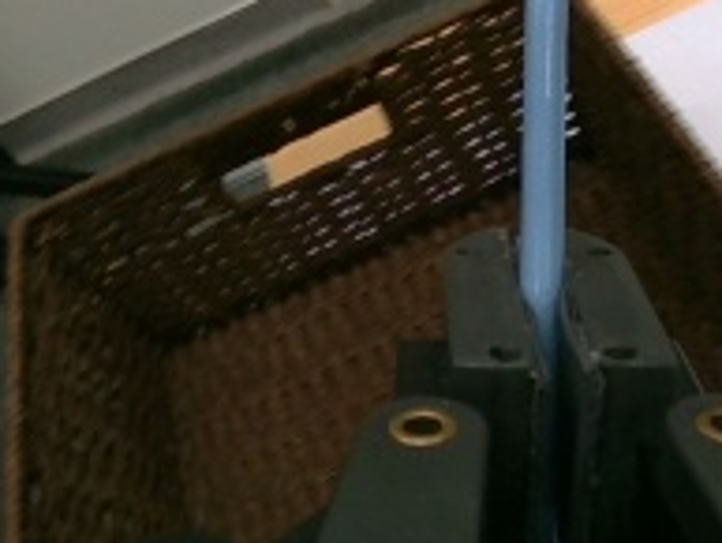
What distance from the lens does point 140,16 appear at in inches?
58.21

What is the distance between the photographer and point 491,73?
364 millimetres

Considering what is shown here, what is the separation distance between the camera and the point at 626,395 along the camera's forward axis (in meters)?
0.076

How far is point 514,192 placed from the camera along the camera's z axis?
0.424 meters

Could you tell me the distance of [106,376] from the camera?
1.231 ft

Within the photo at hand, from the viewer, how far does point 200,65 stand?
62.03 inches

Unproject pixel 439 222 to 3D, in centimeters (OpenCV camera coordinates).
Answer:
(4.2, -2.6, 42.6)

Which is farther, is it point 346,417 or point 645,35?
point 645,35

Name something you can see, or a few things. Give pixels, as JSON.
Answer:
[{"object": "thin blue wire", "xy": [548, 84]}]

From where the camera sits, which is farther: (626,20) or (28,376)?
(626,20)

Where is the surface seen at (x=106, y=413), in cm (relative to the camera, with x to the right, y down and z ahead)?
(-10.8, 6.1, 36.4)

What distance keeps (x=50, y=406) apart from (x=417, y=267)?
18.2 centimetres

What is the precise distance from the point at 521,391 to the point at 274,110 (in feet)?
0.950

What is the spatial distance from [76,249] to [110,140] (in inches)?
49.83

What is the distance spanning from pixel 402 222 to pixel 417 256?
0.019 metres

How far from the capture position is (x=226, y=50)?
1.569 meters

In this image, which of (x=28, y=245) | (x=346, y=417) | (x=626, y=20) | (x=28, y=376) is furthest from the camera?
(x=626, y=20)

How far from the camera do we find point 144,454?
0.379 metres
